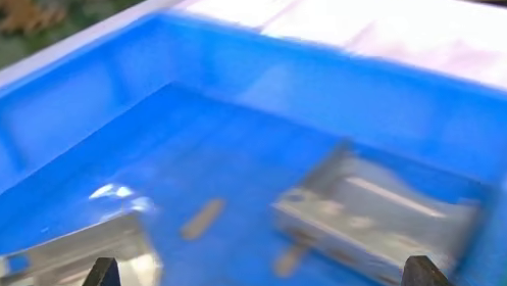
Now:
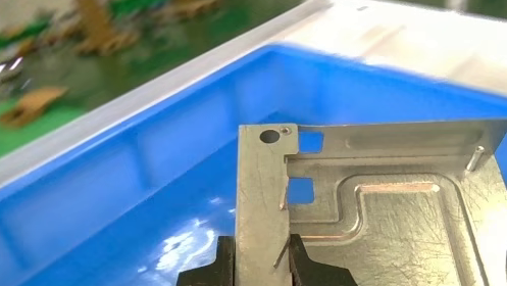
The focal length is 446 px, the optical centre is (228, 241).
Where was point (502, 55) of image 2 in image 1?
[402, 23]
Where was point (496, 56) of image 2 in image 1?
[396, 24]
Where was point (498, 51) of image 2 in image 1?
[398, 19]
